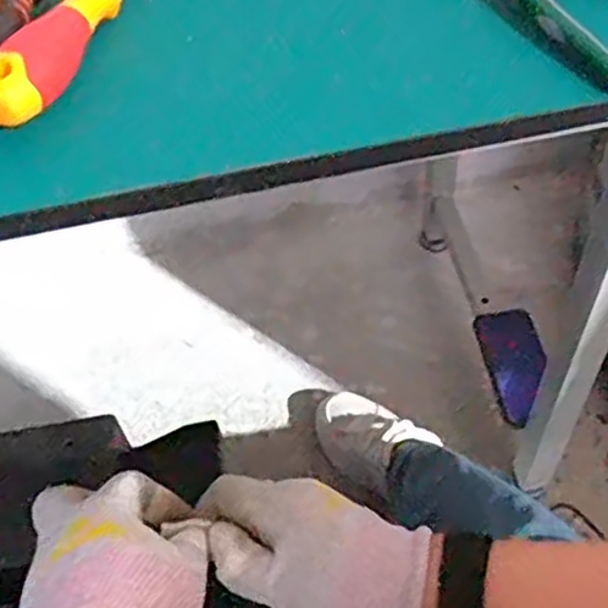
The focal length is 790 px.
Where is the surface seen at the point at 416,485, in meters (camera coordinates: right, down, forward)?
(0.125, 0.198, 0.862)

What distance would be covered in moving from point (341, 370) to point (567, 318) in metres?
0.361

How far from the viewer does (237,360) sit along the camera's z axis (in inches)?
46.30

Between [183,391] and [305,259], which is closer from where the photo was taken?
[183,391]

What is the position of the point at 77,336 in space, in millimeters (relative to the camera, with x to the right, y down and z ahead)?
(-342, 48, 1266)

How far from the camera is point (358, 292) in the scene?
4.120 feet

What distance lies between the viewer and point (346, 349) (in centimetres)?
120.3

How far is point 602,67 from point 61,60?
0.281 metres

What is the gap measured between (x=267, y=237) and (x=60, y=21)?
88.7cm

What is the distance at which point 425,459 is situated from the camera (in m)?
0.902

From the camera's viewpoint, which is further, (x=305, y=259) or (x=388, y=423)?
(x=305, y=259)

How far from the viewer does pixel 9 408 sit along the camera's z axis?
1160mm

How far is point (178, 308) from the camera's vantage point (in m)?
1.257

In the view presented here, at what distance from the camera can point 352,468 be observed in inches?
38.02

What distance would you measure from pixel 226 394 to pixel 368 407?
0.208 meters

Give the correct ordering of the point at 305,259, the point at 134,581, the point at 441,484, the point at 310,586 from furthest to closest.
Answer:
the point at 305,259 → the point at 441,484 → the point at 310,586 → the point at 134,581

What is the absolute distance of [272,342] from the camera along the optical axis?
120.1 cm

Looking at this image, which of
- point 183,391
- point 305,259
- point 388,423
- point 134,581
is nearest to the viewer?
point 134,581

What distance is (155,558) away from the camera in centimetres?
34.7

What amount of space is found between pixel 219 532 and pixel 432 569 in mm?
111

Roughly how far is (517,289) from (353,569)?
85.1 cm

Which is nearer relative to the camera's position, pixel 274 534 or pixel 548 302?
pixel 274 534

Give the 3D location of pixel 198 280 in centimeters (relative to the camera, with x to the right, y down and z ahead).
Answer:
(-16.9, -4.0, 132.7)
